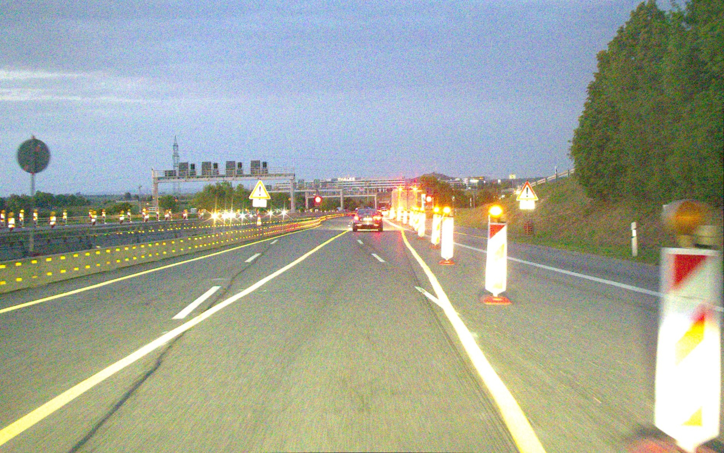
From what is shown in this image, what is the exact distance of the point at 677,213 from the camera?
5158 centimetres

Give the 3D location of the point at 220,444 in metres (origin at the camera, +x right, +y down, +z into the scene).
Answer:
(-0.88, 1.39, 8.17)

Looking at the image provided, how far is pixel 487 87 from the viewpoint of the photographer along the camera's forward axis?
20245mm

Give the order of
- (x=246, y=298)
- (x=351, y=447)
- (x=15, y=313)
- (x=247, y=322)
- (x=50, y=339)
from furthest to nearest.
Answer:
(x=246, y=298)
(x=15, y=313)
(x=247, y=322)
(x=50, y=339)
(x=351, y=447)

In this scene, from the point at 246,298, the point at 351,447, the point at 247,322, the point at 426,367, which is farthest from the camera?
the point at 246,298

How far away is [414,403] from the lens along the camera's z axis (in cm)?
986

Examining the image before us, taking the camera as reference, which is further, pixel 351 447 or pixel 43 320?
pixel 43 320

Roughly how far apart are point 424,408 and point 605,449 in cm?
220

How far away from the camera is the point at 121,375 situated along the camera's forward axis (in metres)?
11.5

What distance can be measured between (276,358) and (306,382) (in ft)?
5.86

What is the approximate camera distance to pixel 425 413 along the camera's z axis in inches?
374

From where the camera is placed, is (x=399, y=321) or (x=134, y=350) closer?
(x=134, y=350)

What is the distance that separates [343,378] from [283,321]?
18.2 ft

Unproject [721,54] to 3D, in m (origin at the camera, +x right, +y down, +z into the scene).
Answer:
(13.47, -6.16, 48.08)

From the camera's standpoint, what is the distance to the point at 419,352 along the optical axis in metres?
13.2

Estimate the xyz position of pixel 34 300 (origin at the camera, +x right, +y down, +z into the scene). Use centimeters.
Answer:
(-510, 122, 2026)

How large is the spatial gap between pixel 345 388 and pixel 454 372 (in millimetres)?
1448

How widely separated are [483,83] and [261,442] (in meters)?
12.7

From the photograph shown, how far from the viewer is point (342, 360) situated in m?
12.6

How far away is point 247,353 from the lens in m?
13.1

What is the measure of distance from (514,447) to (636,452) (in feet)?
2.64

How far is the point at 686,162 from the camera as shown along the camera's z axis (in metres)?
48.6
